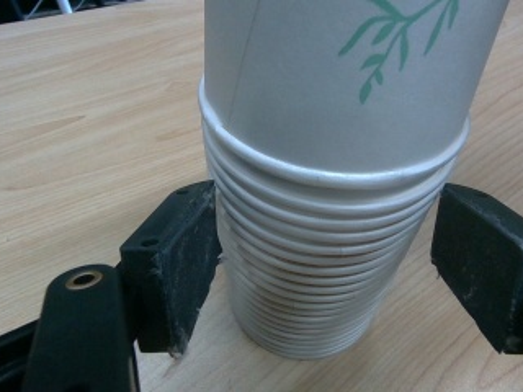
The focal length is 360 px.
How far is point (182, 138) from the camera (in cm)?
24.4
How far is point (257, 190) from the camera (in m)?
0.072
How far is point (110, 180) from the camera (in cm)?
21.4
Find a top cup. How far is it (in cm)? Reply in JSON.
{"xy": [344, 77], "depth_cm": 5.6}
